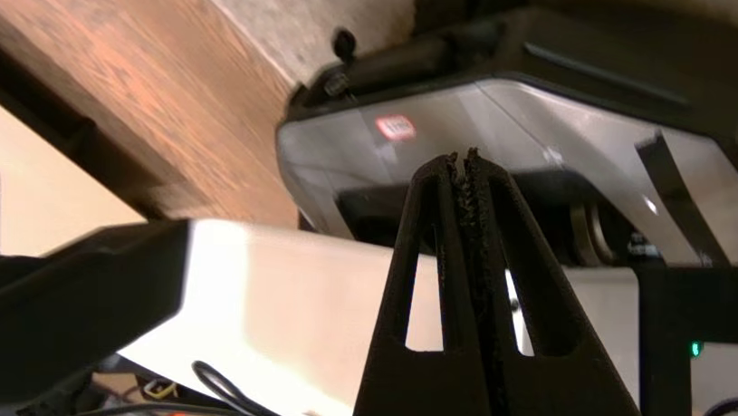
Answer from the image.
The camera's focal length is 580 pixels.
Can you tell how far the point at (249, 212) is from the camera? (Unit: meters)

1.25 m

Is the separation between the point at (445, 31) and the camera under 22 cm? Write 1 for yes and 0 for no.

0

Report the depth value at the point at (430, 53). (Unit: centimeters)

43 cm

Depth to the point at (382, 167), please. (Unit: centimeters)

51 cm

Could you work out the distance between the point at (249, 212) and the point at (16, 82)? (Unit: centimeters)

49 cm

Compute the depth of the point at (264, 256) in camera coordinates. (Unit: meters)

0.29 m

